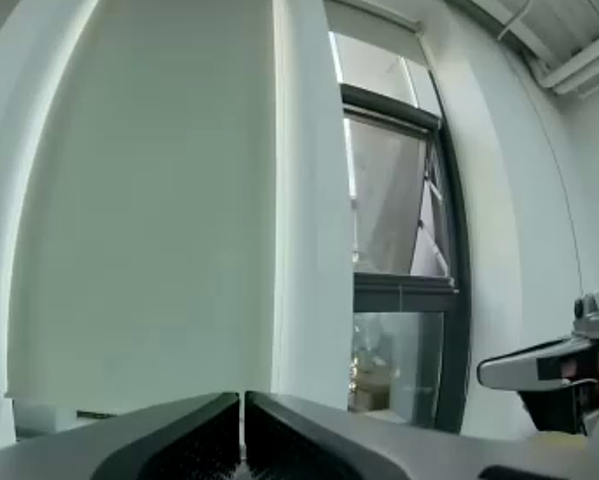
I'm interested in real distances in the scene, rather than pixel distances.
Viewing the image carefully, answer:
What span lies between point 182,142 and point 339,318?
0.64 meters

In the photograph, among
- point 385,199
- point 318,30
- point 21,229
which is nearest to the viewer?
point 21,229

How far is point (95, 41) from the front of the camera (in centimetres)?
65.7

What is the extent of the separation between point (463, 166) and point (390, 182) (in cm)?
34.1

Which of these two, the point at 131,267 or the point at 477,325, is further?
the point at 477,325

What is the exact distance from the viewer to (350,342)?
0.55m

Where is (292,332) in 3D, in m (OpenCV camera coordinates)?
(-0.012, 0.220, 0.607)

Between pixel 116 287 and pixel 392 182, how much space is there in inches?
47.82

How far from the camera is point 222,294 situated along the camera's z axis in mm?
661

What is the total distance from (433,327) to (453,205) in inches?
21.88

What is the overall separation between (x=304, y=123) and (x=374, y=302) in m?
0.63

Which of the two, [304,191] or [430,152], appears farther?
[430,152]

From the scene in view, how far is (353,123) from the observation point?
1.24 m

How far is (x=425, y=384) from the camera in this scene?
1.11 m

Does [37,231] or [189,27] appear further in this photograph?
[189,27]

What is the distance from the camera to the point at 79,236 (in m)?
0.55

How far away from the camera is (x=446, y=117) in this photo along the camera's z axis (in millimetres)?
1229

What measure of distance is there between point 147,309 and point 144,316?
21 mm

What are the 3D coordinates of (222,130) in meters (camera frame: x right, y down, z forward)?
(-0.222, -0.340, 0.753)

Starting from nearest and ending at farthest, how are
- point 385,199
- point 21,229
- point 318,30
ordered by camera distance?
1. point 21,229
2. point 318,30
3. point 385,199

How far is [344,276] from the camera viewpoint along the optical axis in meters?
0.58

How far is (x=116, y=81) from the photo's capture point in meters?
0.66

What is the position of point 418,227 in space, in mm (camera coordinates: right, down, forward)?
(576, -64, 1276)
